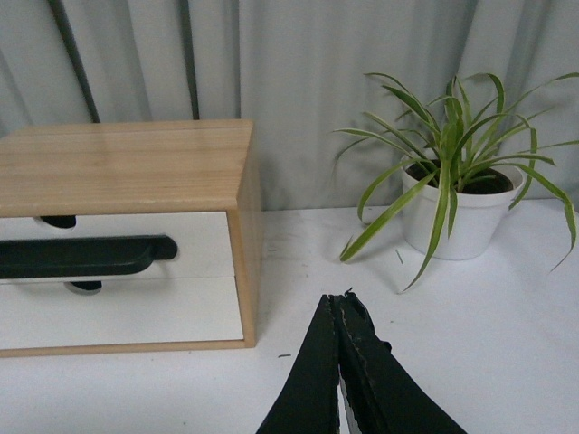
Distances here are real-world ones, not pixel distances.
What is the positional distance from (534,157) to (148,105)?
53.9 cm

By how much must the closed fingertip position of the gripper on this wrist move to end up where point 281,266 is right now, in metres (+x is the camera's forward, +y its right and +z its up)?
(0.474, -0.020, -0.049)

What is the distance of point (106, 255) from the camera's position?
32.8 cm

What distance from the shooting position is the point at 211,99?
56.5cm

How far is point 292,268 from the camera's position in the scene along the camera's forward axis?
1.860 ft

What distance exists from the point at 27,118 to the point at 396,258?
637mm

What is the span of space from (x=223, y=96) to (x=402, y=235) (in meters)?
0.380

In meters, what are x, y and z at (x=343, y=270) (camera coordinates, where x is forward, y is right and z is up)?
(0.559, 0.083, -0.076)

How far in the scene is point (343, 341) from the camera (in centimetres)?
8.1

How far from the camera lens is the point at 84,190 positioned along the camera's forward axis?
347mm

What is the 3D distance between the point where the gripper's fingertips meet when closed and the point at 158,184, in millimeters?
293

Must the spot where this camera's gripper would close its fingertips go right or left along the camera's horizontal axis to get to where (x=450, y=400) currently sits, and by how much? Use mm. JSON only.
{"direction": "right", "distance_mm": 163}

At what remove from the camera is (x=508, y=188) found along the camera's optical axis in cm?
52.8

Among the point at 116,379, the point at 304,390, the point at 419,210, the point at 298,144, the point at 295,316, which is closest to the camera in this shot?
the point at 304,390

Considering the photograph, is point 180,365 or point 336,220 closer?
point 180,365

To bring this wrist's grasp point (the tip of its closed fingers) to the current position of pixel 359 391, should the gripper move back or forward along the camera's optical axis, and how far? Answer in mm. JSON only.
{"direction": "back", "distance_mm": 28}

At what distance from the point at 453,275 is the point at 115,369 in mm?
478

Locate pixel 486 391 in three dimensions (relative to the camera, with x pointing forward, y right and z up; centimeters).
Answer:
(38.5, 21.2, -18.4)

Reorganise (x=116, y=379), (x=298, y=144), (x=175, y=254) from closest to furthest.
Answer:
(x=175, y=254), (x=116, y=379), (x=298, y=144)

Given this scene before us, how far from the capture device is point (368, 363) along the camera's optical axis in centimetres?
7.2

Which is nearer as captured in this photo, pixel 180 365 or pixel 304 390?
pixel 304 390

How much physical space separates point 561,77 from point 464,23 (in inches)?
6.33

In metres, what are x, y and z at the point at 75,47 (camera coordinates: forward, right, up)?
(0.537, -0.323, 0.263)

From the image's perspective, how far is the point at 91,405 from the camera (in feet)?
1.255

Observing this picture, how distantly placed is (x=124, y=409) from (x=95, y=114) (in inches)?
18.13

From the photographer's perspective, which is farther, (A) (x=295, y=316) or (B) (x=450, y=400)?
(A) (x=295, y=316)

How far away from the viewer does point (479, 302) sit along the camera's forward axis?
49.5cm
